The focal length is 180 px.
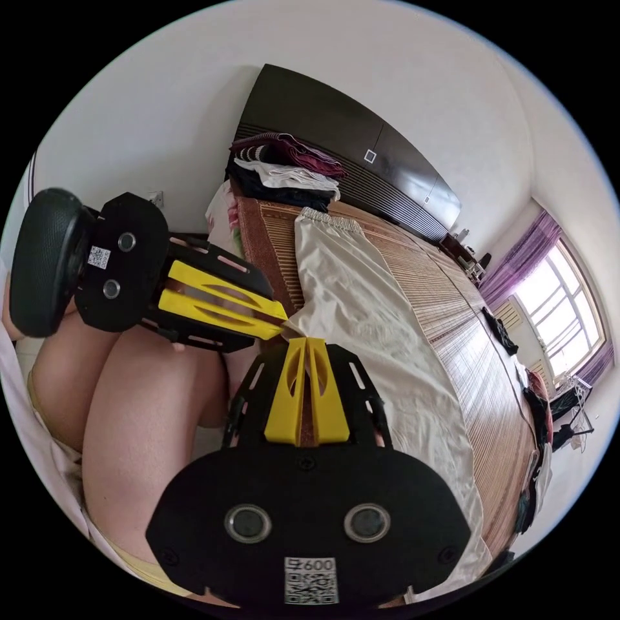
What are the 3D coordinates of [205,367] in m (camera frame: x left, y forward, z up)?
(0.215, 0.345, -0.105)

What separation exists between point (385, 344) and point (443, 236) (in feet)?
12.675

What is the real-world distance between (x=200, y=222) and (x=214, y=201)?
743mm

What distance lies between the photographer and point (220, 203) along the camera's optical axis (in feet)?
3.040

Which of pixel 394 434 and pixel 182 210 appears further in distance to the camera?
pixel 182 210

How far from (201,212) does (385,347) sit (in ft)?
6.807

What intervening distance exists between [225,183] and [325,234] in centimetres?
98.7

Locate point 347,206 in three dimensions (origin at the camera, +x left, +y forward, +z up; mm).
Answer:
(-401, 1542, 1064)

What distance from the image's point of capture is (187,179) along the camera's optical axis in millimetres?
1203

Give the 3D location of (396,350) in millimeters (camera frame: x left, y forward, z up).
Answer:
(-291, 542, -105)

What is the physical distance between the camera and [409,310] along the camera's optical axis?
71.1cm

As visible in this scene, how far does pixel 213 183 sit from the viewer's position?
1339 millimetres

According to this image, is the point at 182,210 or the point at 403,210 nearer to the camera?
the point at 182,210

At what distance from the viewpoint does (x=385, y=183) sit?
1678mm

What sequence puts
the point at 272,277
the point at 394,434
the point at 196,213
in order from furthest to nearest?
the point at 196,213 → the point at 272,277 → the point at 394,434

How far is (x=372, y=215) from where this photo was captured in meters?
1.830

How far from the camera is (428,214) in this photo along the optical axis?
2.261m

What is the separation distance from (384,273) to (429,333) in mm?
351

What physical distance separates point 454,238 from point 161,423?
15.441 feet

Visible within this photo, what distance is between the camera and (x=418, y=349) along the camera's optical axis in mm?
600

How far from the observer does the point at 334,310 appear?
526mm

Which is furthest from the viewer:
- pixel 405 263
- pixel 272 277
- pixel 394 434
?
pixel 405 263

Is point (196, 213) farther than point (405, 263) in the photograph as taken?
Yes
